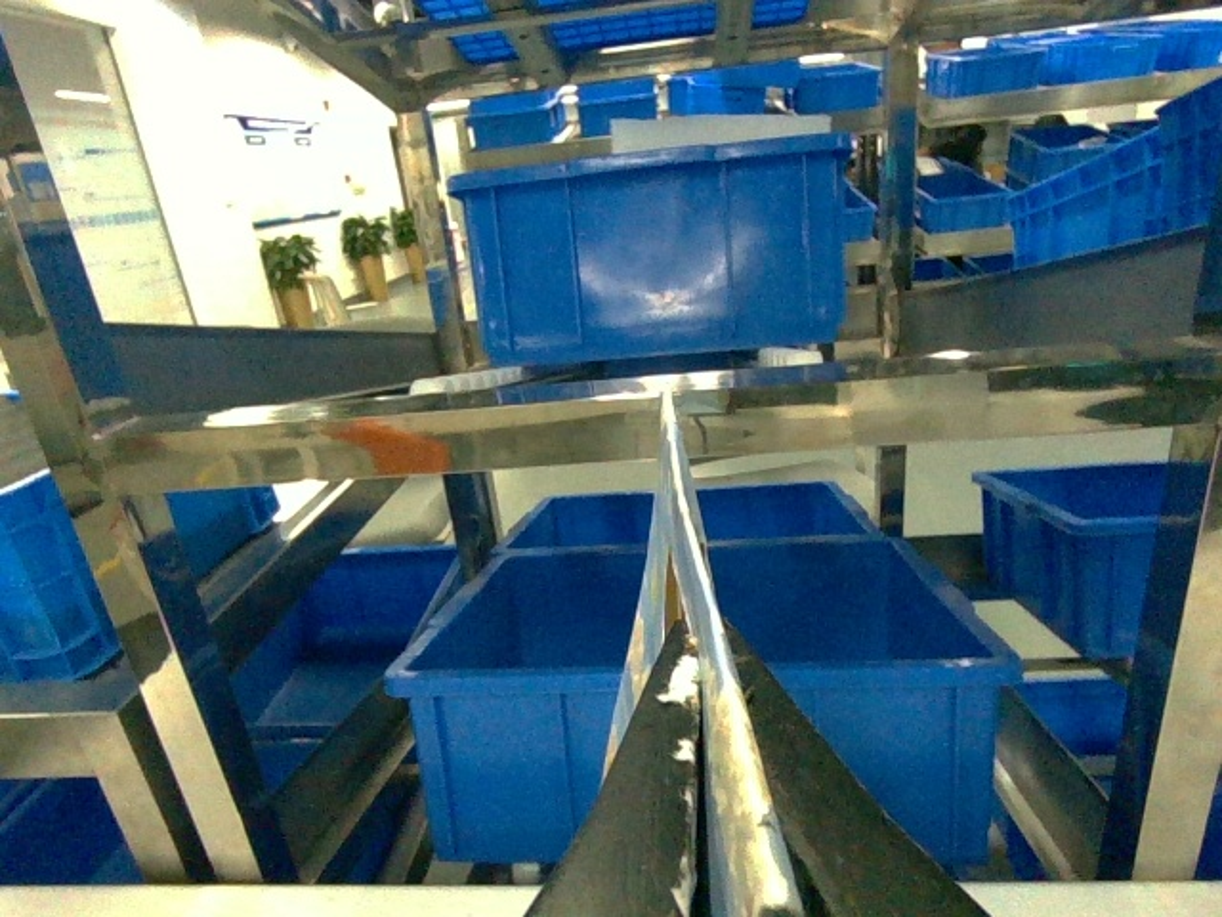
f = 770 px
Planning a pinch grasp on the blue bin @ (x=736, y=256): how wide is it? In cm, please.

17.0 cm

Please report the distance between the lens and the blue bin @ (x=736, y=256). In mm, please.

666 mm

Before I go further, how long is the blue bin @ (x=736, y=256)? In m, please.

0.324 m

